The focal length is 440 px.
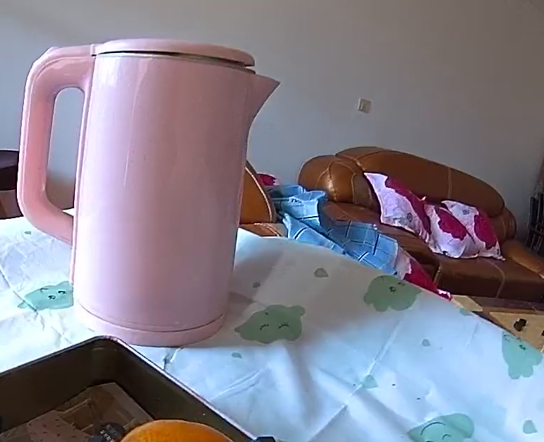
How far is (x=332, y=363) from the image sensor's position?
342mm

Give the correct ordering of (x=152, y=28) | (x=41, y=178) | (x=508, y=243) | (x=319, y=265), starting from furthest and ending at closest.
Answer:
(x=508, y=243)
(x=152, y=28)
(x=319, y=265)
(x=41, y=178)

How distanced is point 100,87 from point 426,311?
0.321 metres

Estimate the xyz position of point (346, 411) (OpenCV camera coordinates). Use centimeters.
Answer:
(5.9, 13.3, 29.0)

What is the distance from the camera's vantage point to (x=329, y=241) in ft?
4.248

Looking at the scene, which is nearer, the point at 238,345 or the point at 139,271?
the point at 139,271

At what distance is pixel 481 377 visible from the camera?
0.318 meters

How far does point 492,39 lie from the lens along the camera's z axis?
3.170m

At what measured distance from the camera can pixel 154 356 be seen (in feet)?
0.989

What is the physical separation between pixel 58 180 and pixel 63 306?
81.22 inches

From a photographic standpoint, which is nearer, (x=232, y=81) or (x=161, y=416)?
(x=161, y=416)

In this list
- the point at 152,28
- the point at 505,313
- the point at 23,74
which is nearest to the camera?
the point at 505,313

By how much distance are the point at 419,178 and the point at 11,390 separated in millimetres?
2939

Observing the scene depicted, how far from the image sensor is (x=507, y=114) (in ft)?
11.310

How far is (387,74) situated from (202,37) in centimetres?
129.4

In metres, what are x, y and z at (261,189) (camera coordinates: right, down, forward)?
(-0.030, -0.095, 1.312)

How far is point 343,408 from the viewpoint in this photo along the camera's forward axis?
0.960 ft

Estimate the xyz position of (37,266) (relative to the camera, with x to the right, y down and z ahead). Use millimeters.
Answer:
(-228, 37, 381)

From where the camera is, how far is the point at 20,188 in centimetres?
32.4

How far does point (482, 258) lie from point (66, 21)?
278.0 cm

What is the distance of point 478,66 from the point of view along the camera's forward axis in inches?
125.01

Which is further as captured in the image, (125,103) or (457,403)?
(457,403)

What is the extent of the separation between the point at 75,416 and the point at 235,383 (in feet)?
0.379
